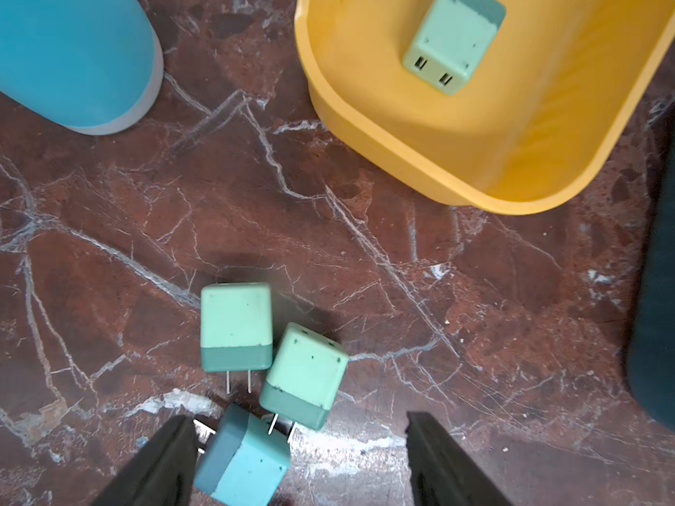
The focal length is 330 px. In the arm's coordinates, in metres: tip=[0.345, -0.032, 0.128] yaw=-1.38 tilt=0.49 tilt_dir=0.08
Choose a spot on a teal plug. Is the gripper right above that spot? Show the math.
Teal plug: at (464, 18)
Going straight down, the gripper lands at: (290, 343)
Error right in the image ≈ 0.100 m
Error up in the image ≈ 0.173 m
Image right, in the arm's axes = (cos(yaw), sin(yaw)) = (cos(-1.38), sin(-1.38)) = (0.190, -0.982)
Image up, in the arm's axes = (-sin(yaw), cos(yaw)) = (0.982, 0.190)
Move = error right * image right + error up * image up = 0.100 * (0.190, -0.982) + 0.173 * (0.982, 0.190) = (0.189, -0.065) m
New position = tip + move = (0.345, -0.032) + (0.189, -0.065) = (0.534, -0.097) m
Length of the move = sqrt(0.189^2 + (-0.065)^2) = 0.200 m
Lined up (within 0.02 m)? 0.200 >= 0.02, so no
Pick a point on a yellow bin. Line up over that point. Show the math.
Yellow bin: at (506, 146)
Going straight down, the gripper lands at: (290, 343)
Error right in the image ≈ 0.143 m
Error up in the image ≈ 0.113 m
Image right, in the arm's axes = (cos(yaw), sin(yaw)) = (cos(-1.38), sin(-1.38)) = (0.190, -0.982)
Image up, in the arm's axes = (-sin(yaw), cos(yaw)) = (0.982, 0.190)
Move = error right * image right + error up * image up = 0.143 * (0.190, -0.982) + 0.113 * (0.982, 0.190) = (0.138, -0.119) m
New position = tip + move = (0.345, -0.032) + (0.138, -0.119) = (0.483, -0.151) m
Length of the move = sqrt(0.138^2 + (-0.119)^2) = 0.182 m
Lined up to begin with (within 0.02 m)? 0.182 >= 0.02, so no
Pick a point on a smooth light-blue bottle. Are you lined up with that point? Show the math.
Smooth light-blue bottle: at (46, 26)
Going straight down, the gripper lands at: (290, 343)
Error right in the image ≈ -0.098 m
Error up in the image ≈ 0.134 m
Image right, in the arm's axes = (cos(yaw), sin(yaw)) = (cos(-1.38), sin(-1.38)) = (0.190, -0.982)
Image up, in the arm's axes = (-sin(yaw), cos(yaw)) = (0.982, 0.190)
Move = error right * image right + error up * image up = -0.098 * (0.190, -0.982) + 0.134 * (0.982, 0.190) = (0.113, 0.122) m
New position = tip + move = (0.345, -0.032) + (0.113, 0.122) = (0.458, 0.090) m
Length of the move = sqrt(0.113^2 + 0.122^2) = 0.166 m
Lined up (within 0.02 m)? 0.166 >= 0.02, so no
